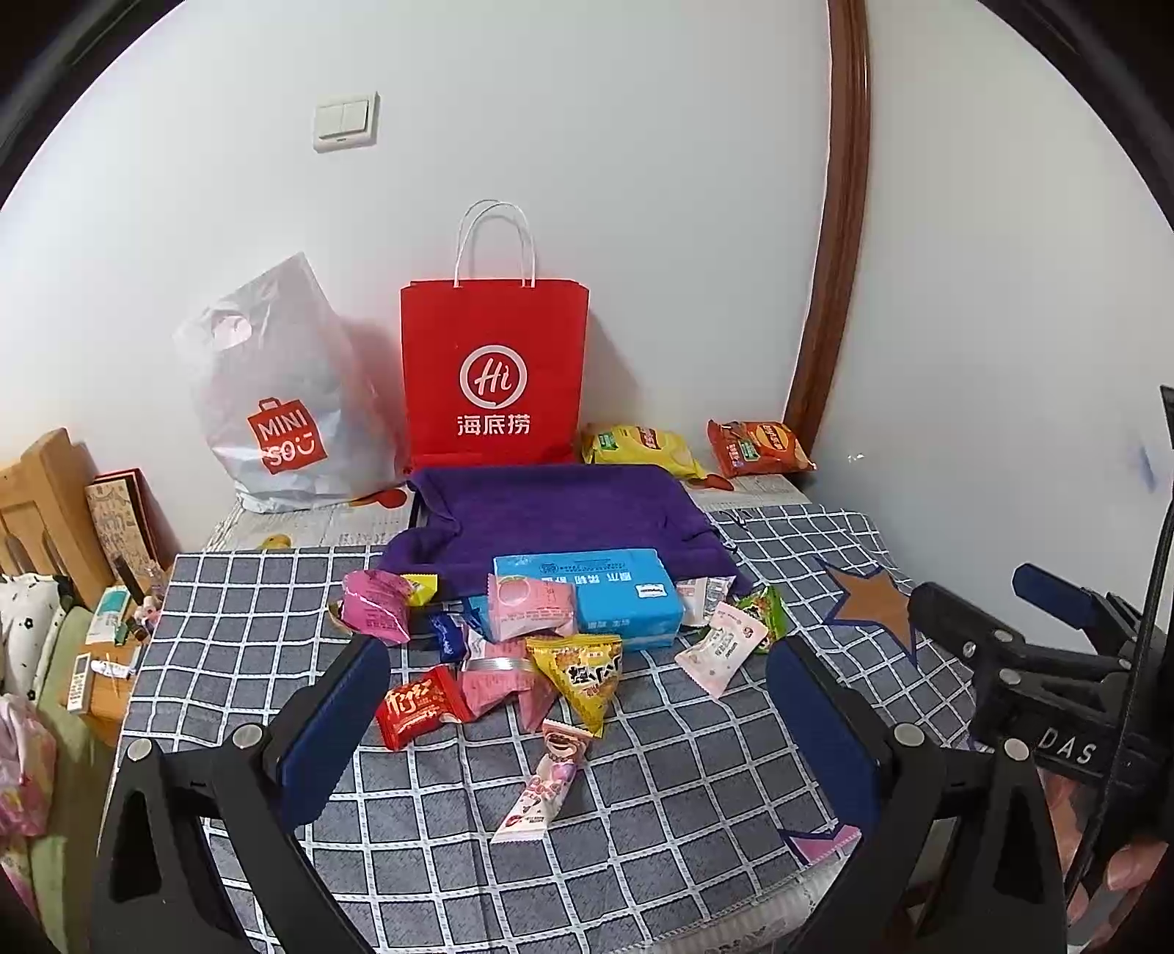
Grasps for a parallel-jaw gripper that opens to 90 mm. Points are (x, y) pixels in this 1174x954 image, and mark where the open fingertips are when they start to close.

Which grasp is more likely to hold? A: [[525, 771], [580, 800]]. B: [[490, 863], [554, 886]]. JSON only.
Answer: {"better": "A", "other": "misses"}

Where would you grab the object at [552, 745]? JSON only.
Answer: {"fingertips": [[514, 779], [581, 803]]}

